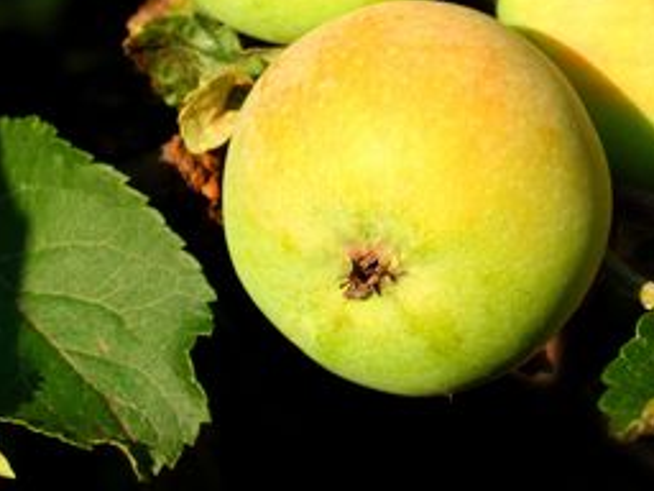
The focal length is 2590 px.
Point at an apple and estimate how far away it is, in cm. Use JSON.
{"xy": [417, 195], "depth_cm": 39.1}
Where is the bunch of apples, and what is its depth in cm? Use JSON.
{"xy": [417, 83], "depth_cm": 39.7}
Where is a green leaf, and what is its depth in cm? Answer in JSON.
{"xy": [47, 297], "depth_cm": 43.9}
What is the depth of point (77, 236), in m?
0.440
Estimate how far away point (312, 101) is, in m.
0.402
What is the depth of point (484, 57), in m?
0.403
